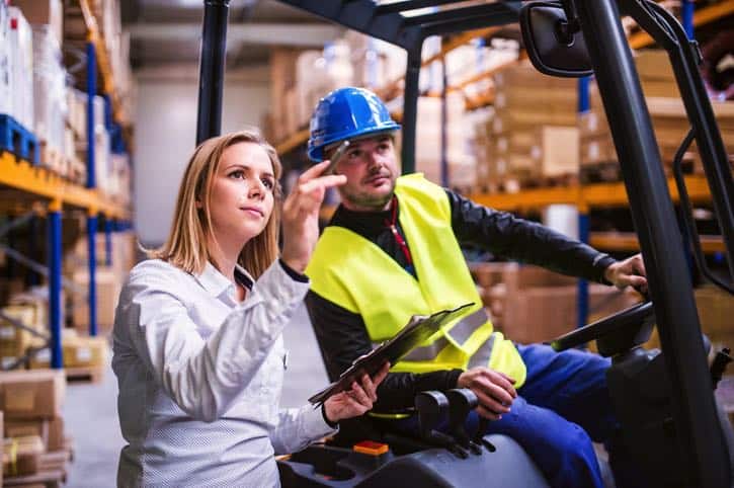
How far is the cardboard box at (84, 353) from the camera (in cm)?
641.0
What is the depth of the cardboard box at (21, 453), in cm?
382.0
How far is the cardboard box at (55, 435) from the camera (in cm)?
417.6
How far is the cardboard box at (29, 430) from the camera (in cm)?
413.7
